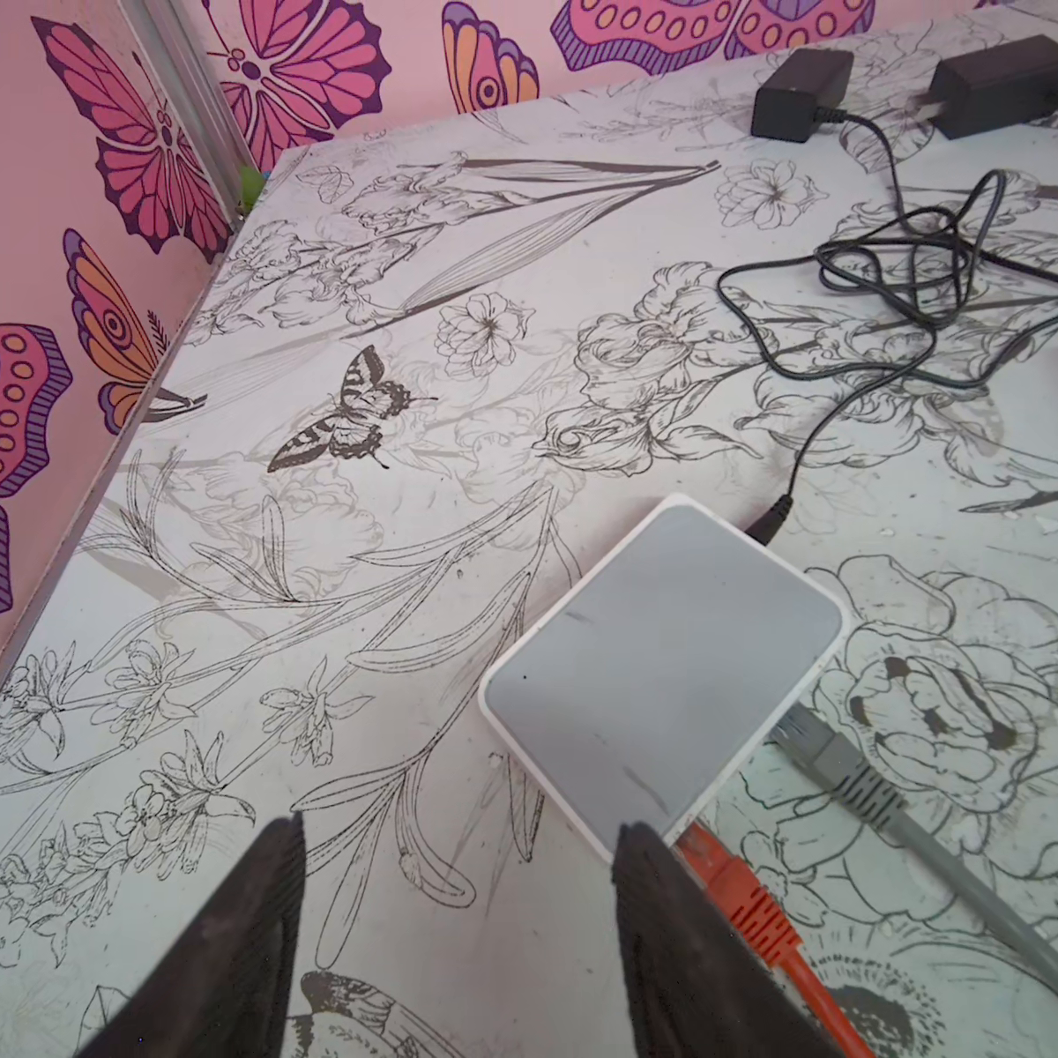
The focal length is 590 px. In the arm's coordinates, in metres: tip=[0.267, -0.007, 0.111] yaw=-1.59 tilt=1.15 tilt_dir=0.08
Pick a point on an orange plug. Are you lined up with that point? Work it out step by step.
Orange plug: at (741, 902)
Spot straight below the gripper: (527, 932)
Offset right in the image ≈ 0.058 m
Offset up in the image ≈ 0.003 m
Image right, in the arm's axes = (cos(yaw), sin(yaw)) = (cos(-1.59), sin(-1.59)) = (-0.019, -1.000)
Image up, in the arm's axes = (-sin(yaw), cos(yaw)) = (1.000, -0.019)
Move = offset right · image right + offset up · image up = 0.058 · (-0.019, -1.000) + 0.003 · (1.000, -0.019) = (0.002, -0.058) m
New position = tip + move = (0.267, -0.007) + (0.002, -0.058) = (0.269, -0.065) m
Distance to move = √(0.002² + (-0.058)²) = 0.058 m
Lined up (within 0.02 m)? 0.058 ≥ 0.02, so no
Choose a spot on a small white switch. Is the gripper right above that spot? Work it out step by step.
Small white switch: at (659, 668)
Spot straight below the gripper: (527, 932)
Offset right in the image ≈ 0.049 m
Offset up in the image ≈ 0.060 m
Image right, in the arm's axes = (cos(yaw), sin(yaw)) = (cos(-1.59), sin(-1.59)) = (-0.019, -1.000)
Image up, in the arm's axes = (-sin(yaw), cos(yaw)) = (1.000, -0.019)
Move = offset right · image right + offset up · image up = 0.049 · (-0.019, -1.000) + 0.060 · (1.000, -0.019) = (0.059, -0.050) m
New position = tip + move = (0.267, -0.007) + (0.059, -0.050) = (0.326, -0.057) m
Distance to move = √(0.059² + (-0.050)²) = 0.077 m
Lined up (within 0.02 m)? 0.077 ≥ 0.02, so no
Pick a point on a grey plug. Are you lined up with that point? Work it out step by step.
Grey plug: at (825, 741)
Spot straight below the gripper: (527, 932)
Offset right in the image ≈ 0.090 m
Offset up in the image ≈ 0.039 m
Image right, in the arm's axes = (cos(yaw), sin(yaw)) = (cos(-1.59), sin(-1.59)) = (-0.019, -1.000)
Image up, in the arm's axes = (-sin(yaw), cos(yaw)) = (1.000, -0.019)
Move = offset right · image right + offset up · image up = 0.090 · (-0.019, -1.000) + 0.039 · (1.000, -0.019) = (0.037, -0.091) m
New position = tip + move = (0.267, -0.007) + (0.037, -0.091) = (0.304, -0.098) m
Distance to move = √(0.037² + (-0.091)²) = 0.098 m
Lined up (within 0.02 m)? 0.098 ≥ 0.02, so no
